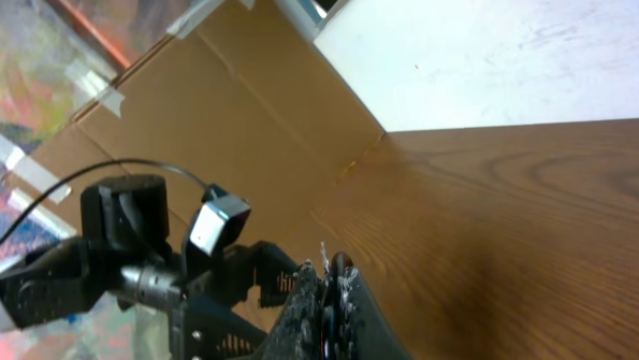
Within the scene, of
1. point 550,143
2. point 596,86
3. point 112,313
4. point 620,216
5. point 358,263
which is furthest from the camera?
point 112,313

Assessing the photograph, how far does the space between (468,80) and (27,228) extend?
1.060 m

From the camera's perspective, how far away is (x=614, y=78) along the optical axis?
412 millimetres

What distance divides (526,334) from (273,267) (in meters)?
0.251

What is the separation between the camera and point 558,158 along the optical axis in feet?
1.541

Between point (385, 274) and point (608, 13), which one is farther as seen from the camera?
point (385, 274)

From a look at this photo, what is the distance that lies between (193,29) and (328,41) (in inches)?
13.95

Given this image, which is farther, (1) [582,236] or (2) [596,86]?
(2) [596,86]

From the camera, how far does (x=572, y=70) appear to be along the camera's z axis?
1.461 feet

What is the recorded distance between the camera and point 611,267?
31.9 cm

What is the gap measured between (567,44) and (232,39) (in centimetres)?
77.4

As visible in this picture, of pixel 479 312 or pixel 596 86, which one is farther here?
pixel 596 86

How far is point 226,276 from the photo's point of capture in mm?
311

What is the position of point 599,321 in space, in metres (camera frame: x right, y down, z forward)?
(0.239, 0.121, 0.294)

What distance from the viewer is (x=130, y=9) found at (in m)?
0.870

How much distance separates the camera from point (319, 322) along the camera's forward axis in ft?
0.226

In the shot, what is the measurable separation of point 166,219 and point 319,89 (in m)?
0.744

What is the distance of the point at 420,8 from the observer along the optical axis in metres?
0.575

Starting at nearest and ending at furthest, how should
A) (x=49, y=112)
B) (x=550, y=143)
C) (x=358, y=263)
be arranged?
(x=550, y=143) < (x=358, y=263) < (x=49, y=112)

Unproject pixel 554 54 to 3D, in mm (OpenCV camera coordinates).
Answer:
(310, -165, 448)

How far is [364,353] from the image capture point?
0.185 ft

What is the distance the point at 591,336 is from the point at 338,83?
85.7 cm

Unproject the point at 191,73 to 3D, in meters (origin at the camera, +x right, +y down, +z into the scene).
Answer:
(-0.337, -0.281, 0.916)
